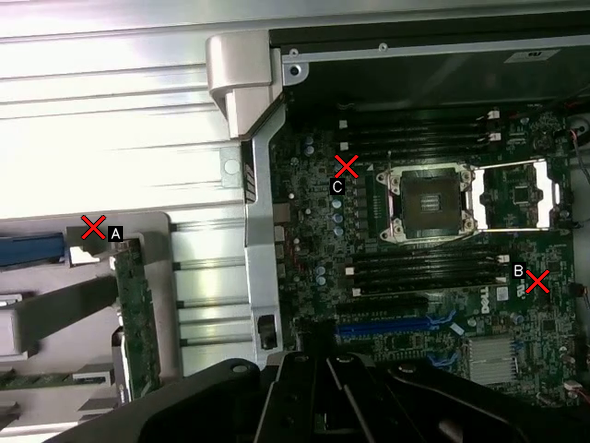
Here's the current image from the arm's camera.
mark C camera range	0.349 m
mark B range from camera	0.356 m
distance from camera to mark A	0.362 m
